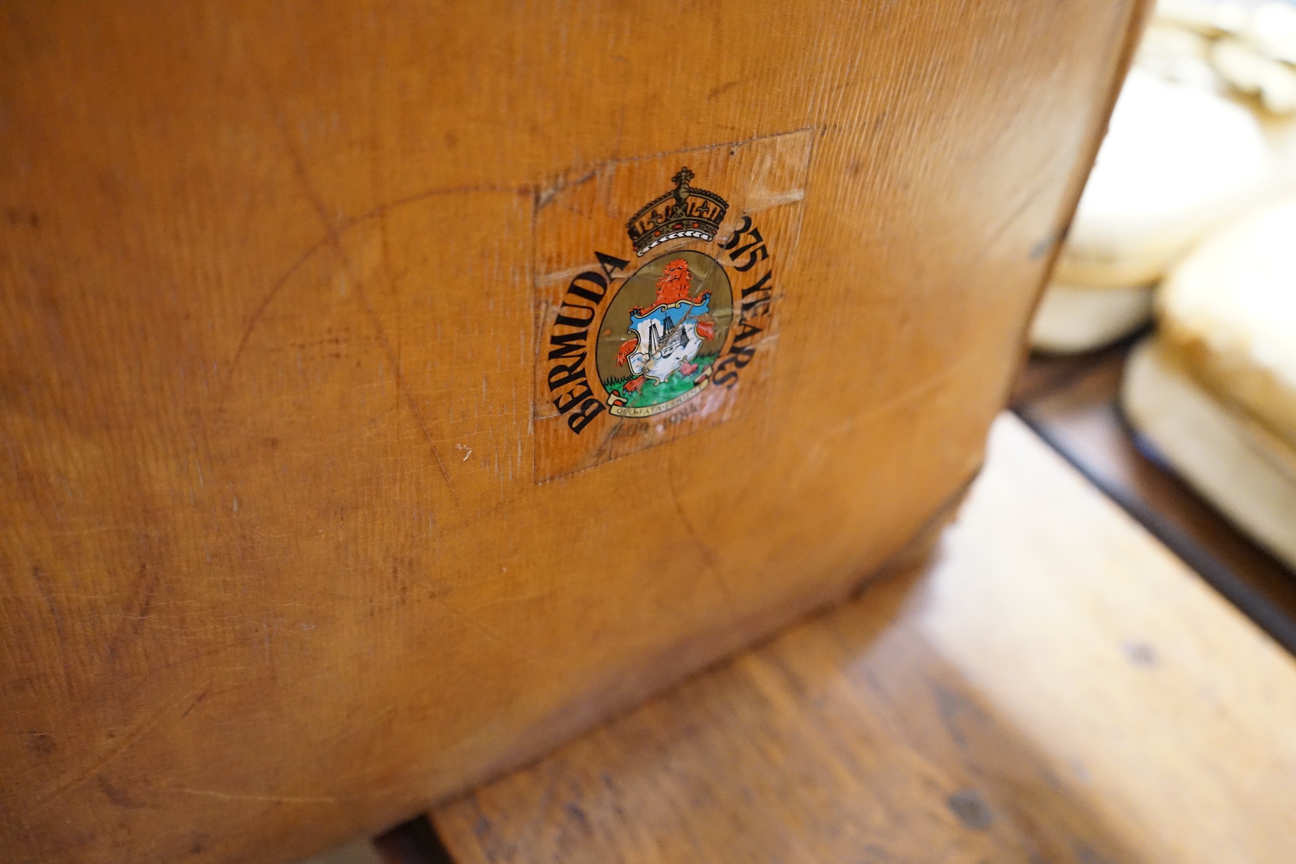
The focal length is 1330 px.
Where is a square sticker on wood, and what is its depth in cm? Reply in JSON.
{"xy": [660, 296], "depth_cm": 30.3}
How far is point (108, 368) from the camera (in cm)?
25.1
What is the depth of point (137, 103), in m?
0.230
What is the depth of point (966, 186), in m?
0.349
